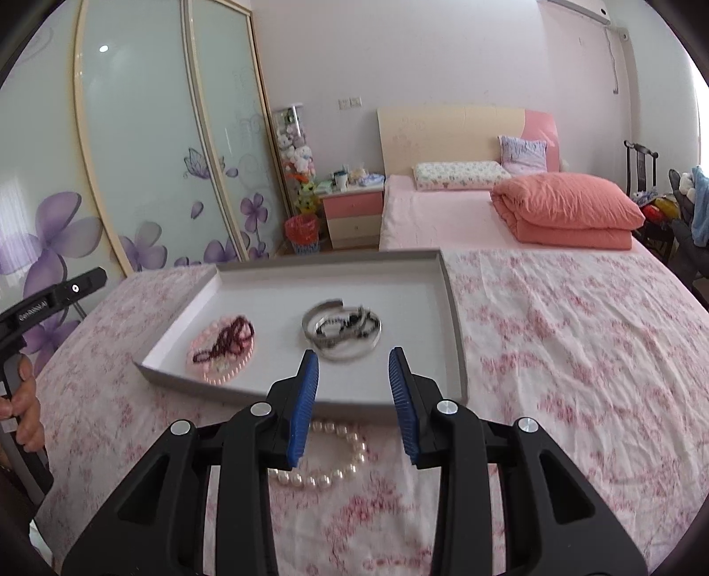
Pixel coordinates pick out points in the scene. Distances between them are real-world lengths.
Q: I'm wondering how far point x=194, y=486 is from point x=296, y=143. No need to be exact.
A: Around 2.2 meters.
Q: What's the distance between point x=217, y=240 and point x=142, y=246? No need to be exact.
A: Around 0.6 meters.
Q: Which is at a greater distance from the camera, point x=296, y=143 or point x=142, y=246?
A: Point x=296, y=143.
